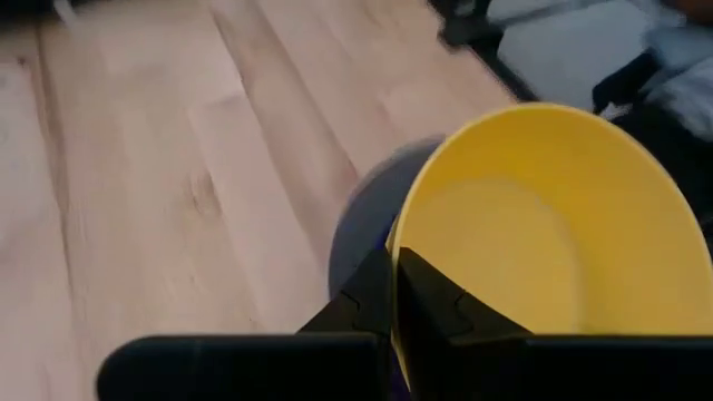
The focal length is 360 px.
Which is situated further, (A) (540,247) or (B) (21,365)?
(B) (21,365)

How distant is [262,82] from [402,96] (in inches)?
4.39

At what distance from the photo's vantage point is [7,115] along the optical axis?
0.838ft

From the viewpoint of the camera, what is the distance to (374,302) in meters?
0.071

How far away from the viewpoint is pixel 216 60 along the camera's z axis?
0.962 ft

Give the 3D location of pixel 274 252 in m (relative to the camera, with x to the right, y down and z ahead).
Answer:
(-0.051, 0.029, 0.218)

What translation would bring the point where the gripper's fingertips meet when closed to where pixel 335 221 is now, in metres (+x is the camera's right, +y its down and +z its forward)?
(-0.025, -0.008, 0.121)

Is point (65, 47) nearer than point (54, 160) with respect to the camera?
No

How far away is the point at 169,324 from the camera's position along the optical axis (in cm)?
19.5

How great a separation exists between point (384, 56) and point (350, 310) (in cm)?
28.3

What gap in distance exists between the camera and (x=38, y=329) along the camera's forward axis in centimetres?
19.0

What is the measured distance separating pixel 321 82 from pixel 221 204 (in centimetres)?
12.7

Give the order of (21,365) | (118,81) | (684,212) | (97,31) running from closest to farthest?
(684,212) → (21,365) → (118,81) → (97,31)

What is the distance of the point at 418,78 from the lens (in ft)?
0.974

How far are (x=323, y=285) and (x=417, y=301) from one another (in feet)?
0.469

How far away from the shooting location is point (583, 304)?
143 millimetres

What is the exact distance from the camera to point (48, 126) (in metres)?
0.253

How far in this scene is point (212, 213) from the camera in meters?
0.228

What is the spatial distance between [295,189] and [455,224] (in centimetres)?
13.0

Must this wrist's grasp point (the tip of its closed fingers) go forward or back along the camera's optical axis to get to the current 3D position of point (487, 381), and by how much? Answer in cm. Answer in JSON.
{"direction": "back", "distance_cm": 6.6}

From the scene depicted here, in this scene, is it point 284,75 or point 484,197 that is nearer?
point 484,197

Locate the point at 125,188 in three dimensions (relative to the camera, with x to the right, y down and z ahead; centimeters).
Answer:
(-15.2, -1.0, 23.3)

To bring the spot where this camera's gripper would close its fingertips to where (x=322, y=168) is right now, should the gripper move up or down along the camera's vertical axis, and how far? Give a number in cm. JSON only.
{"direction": "up", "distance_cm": 4.3}

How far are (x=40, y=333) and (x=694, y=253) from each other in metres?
0.296

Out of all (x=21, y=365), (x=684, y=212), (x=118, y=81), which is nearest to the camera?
(x=684, y=212)

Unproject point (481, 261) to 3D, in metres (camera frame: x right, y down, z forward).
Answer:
(0.047, 0.022, 0.139)

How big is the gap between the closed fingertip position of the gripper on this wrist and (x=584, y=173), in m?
0.086
